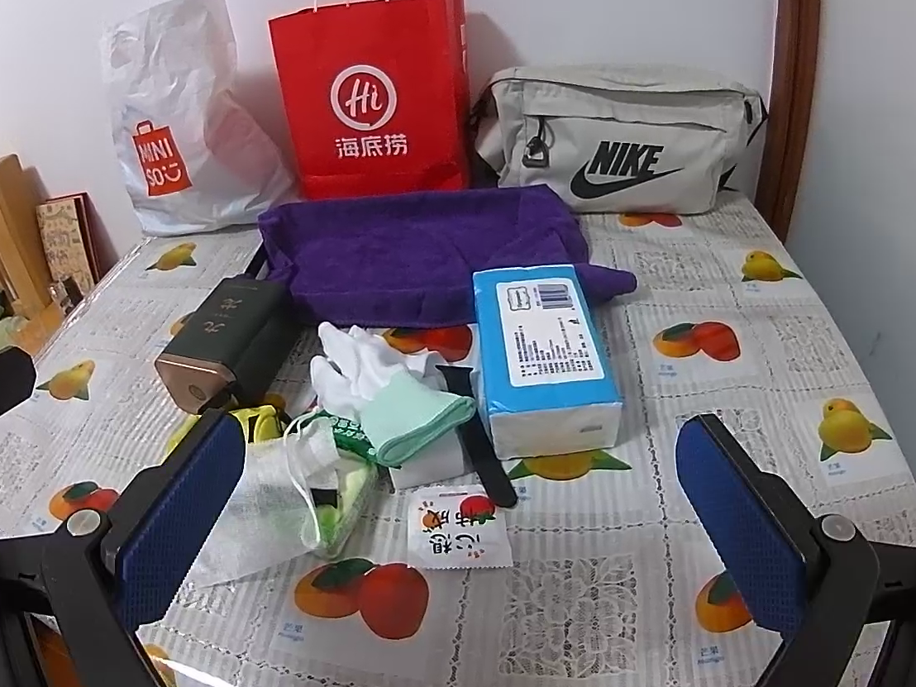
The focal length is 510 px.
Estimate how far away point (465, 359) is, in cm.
43.5
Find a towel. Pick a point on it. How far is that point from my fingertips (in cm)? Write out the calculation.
Where the fingertips would meet: pixel (465, 409), depth ≈ 12.9 cm
Towel: pixel (410, 261), depth ≈ 55.7 cm
Forward = object depth − fingertip depth = 55.7 − 12.9 = 42.8 cm
Right of the fingertips ≈ -5.7 cm
Down from the fingertips ≈ -4.5 cm
Total distance = √(forward² + right² + down²) = √(42.8² + (-5.7)² + (-4.5)²) = 43.4 cm
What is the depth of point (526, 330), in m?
0.37
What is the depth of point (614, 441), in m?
0.34
